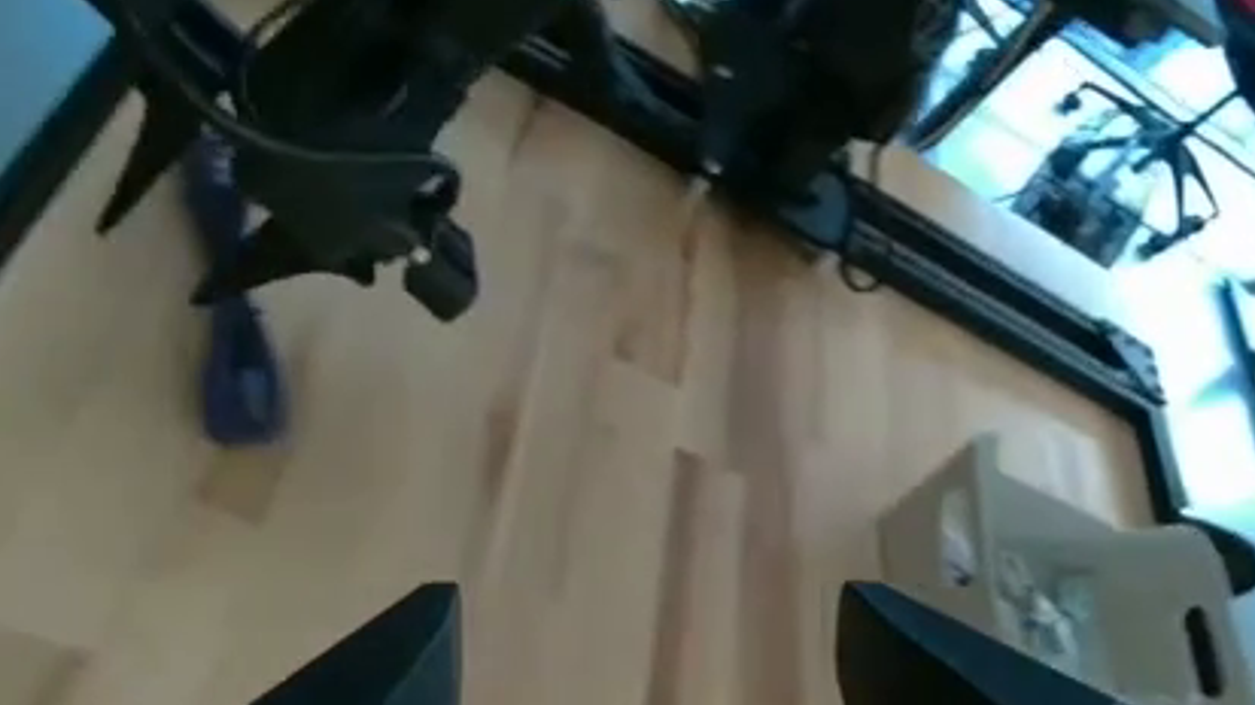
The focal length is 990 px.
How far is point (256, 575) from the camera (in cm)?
38.8
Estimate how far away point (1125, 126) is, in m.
3.220
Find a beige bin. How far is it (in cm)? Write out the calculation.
Pixel: (1104, 597)
Edge pixels: (906, 498), (1240, 652)
Size in the image = sqrt((1240 - 906)^2 + (652 - 498)^2) = 368 px
Physical size ≈ 21.4 cm
Depth = focal length * physical size / size in the image = 990 * 21.4 / 368 = 57.6 cm
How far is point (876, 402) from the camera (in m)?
0.637
